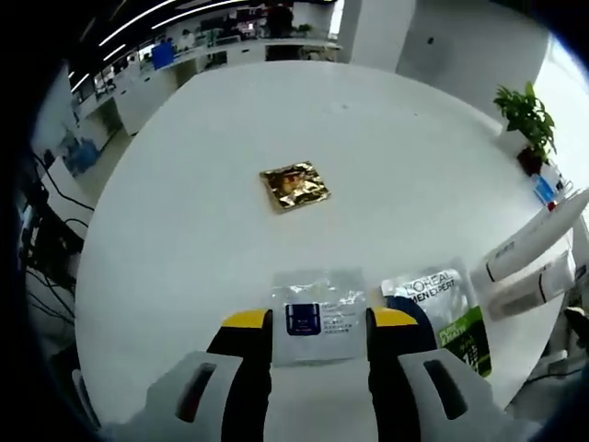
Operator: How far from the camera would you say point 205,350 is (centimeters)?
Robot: 11.5 cm
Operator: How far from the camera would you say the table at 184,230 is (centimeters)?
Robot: 16.8 cm
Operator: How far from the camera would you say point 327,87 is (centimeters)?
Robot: 40.1 cm
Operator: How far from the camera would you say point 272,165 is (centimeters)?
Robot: 22.5 cm
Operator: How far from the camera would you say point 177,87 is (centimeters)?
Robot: 146.6 cm
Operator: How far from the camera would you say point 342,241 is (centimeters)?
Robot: 17.9 cm
